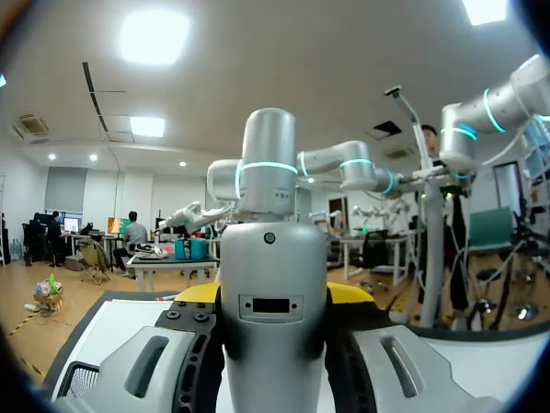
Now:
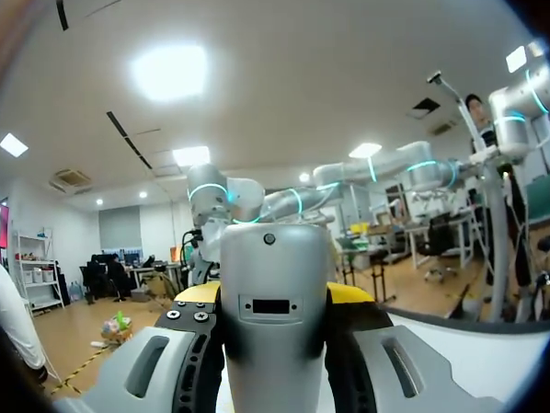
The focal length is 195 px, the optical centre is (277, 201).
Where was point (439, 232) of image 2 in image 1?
[374, 247]
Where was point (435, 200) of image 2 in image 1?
[376, 217]
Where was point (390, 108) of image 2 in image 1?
[350, 122]
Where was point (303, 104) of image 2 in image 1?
[266, 98]
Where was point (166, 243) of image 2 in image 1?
[105, 212]
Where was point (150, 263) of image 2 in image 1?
[87, 231]
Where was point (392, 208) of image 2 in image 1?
[332, 218]
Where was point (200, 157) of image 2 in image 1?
[156, 129]
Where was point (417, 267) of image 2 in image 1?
[348, 277]
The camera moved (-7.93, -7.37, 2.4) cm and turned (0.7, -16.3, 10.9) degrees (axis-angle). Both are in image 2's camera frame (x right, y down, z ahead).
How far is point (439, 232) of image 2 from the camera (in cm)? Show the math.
Match in image 1: (374, 247)
Lens distortion: too large to triangulate
Depth by eye ~ 203.3 cm
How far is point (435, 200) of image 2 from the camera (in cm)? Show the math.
Match in image 1: (376, 217)
Lens distortion: too large to triangulate
Depth by eye ~ 287.3 cm
